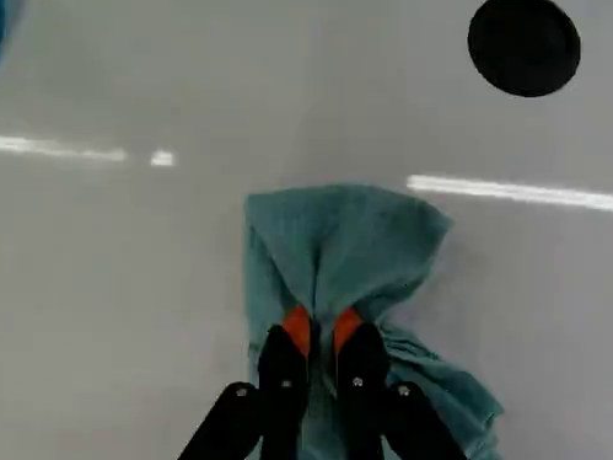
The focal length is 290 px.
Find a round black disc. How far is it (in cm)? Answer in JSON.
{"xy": [522, 43], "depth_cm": 22.5}
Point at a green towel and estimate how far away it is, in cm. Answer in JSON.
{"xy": [345, 235], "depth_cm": 17.8}
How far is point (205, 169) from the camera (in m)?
0.222
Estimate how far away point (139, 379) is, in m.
0.210
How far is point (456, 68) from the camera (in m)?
0.225
